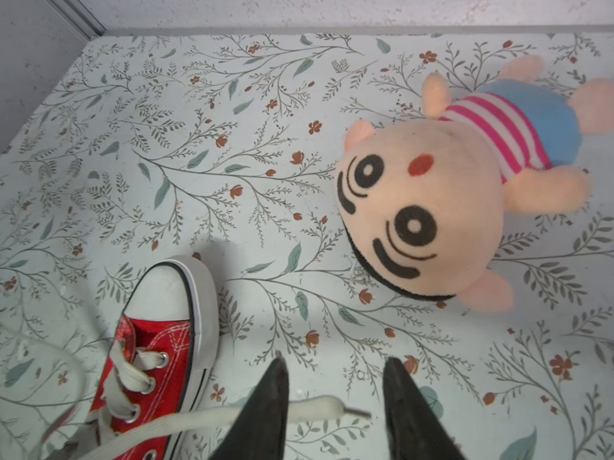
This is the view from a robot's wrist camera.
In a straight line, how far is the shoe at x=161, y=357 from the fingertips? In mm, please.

~176 mm

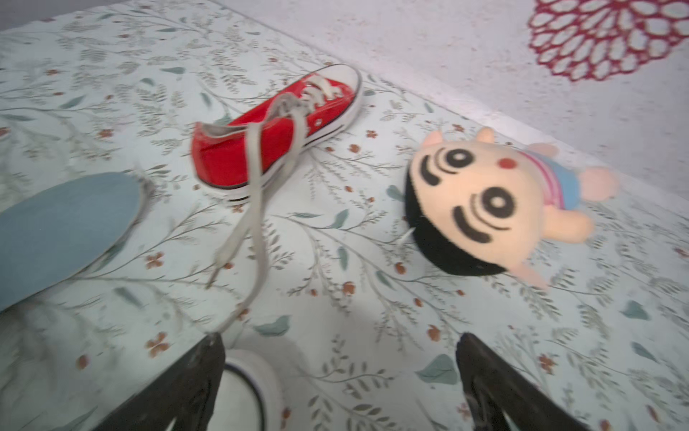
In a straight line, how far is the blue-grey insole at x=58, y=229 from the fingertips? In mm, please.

~256 mm

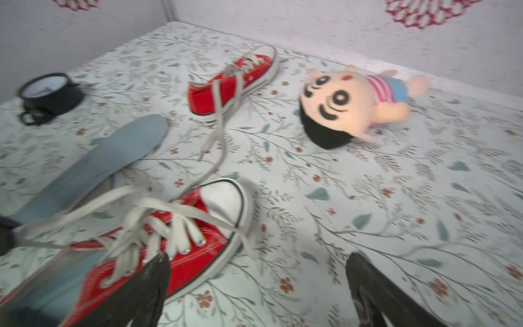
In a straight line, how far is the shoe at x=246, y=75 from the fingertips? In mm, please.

~330 mm

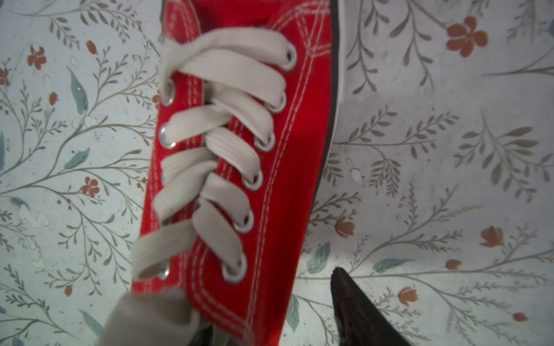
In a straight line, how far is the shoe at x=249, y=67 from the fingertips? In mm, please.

~90 mm

